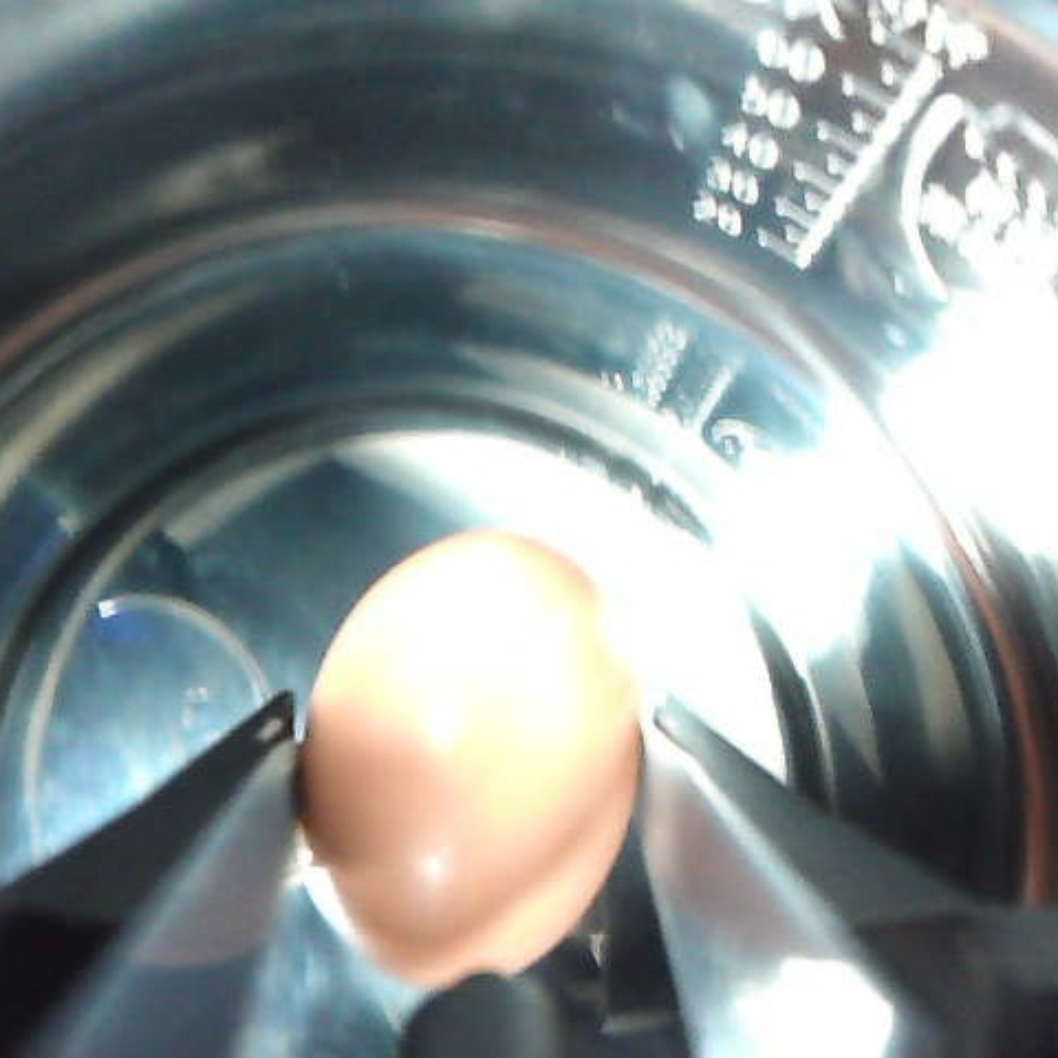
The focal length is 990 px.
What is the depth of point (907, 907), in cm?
8.4
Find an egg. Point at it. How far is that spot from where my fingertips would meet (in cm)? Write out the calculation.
Where the fingertips would meet: at (470, 717), depth ≈ 13.4 cm
Egg: at (470, 748), depth ≈ 11.8 cm
Ahead = object depth - fingertip depth = 11.8 - 13.4 = -1.6 cm
Right of the fingertips ≈ 0.0 cm
Down from the fingertips ≈ 0.1 cm
Distance = sqrt(ahead^2 + right^2 + down^2) = sqrt((-1.6)^2 + 0.0^2 + 0.1^2) = 1.6 cm
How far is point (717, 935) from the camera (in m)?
0.11
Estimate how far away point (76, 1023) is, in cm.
8.2
